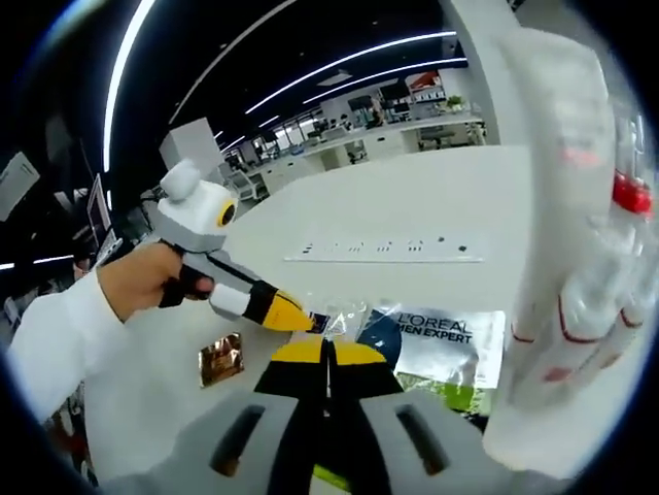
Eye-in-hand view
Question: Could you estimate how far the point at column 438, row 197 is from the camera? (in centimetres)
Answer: 33.8 centimetres.

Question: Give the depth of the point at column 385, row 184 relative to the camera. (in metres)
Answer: 0.484 metres.

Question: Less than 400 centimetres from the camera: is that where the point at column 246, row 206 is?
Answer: Yes.

